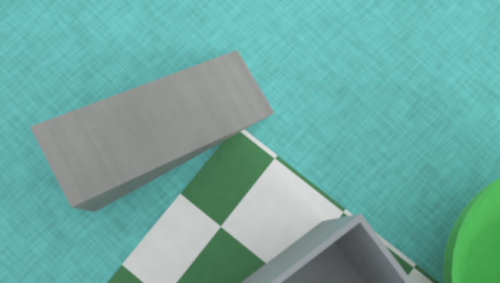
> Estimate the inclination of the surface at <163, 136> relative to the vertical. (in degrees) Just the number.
69
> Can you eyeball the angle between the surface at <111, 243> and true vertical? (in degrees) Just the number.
90
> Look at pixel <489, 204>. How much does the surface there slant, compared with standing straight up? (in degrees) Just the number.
38
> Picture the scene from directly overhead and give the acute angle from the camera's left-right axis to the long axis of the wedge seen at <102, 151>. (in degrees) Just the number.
30
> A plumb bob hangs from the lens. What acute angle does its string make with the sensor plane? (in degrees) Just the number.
79
